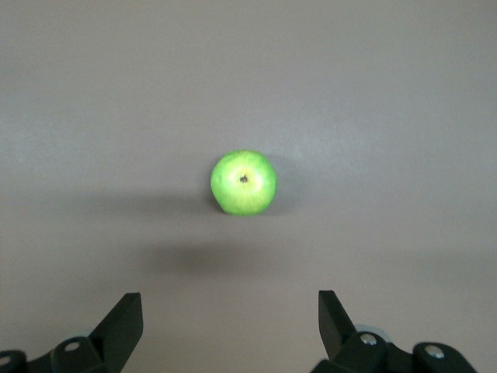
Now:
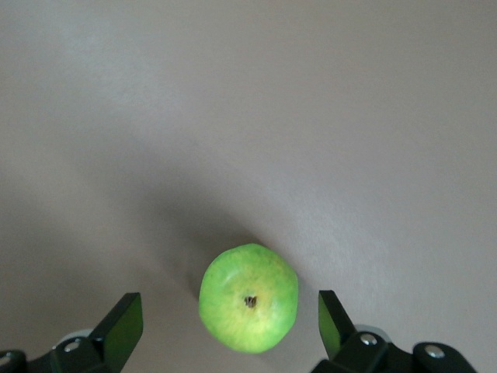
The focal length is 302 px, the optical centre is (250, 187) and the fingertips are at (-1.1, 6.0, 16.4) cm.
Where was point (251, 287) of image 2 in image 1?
[242, 172]
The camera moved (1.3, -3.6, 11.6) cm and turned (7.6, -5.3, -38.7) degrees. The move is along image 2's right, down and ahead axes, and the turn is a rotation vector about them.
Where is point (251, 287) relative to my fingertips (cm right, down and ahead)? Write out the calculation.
Same point in image 1: (242, 172)
Lens distortion: small
With the camera's turn undone = (242, 172) rotated by (-7.6, 5.3, 38.7) degrees = (266, 217)
Disparity in y = 217 - 287 = -70 px
Pixels from centre = 217 - 187 = 30 px
Depth = (focal length * move down - pixels from centre * move ahead) / disparity = (302 * (-3.6) - 30 * 11.6) / (-70) = (-1087.2 - 348) / (-70) = -1435.2 / (-70) = 20.5 cm
Right of the camera = (x - centre x) * depth / focal length = (251 - 250) * 20.5 / 302 = 0.1 cm
Down from the camera = (y - centre y) * depth / focal length = (287 - 187) * 20.5 / 302 = 6.8 cm
From the fingertips = (right, down, depth) - fingertips = (0.1, 6.8, 20.5) - (-1.1, 6.0, 16.4) = (1.2, 0.8, 4.1) cm
Between the fingers? no
